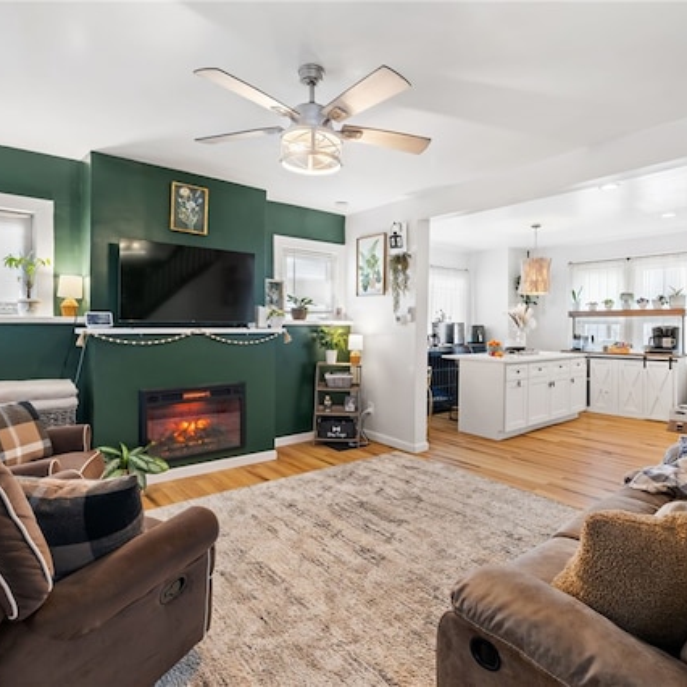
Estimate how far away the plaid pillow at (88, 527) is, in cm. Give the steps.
Opposite edges: (22, 488), (140, 488)
Real size ~ 32.5 cm
Apparent size = 140 - 22 = 118 px
Focal length ~ 470 px
Depth = focal length * real size / apparent size = 470 * 32.5 / 118 = 129.4 cm
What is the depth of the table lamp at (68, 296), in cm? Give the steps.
Opposite edges: (70, 275), (68, 317)
Real size ~ 32.6 cm
Apparent size = sqrt((70 - 68)**2 + (317 - 275)**2) = 42 px
Depth = focal length * real size / apparent size = 470 * 32.6 / 42 = 364.8 cm
